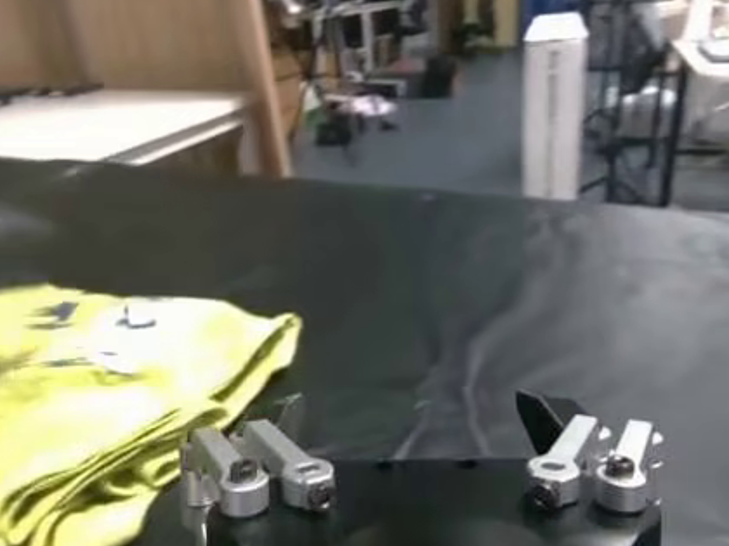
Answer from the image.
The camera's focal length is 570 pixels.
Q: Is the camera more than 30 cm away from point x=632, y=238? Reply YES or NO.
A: YES
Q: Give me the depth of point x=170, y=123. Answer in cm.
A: Point x=170, y=123 has a depth from the camera of 116.4 cm.
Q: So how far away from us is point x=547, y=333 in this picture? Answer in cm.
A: Looking through the camera, point x=547, y=333 is about 39.1 cm away.
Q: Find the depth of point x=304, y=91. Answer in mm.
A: The distance from the camera to point x=304, y=91 is 4218 mm.
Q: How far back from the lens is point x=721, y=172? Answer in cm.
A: The depth of point x=721, y=172 is 281.6 cm.
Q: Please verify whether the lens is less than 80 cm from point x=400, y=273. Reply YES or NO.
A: YES
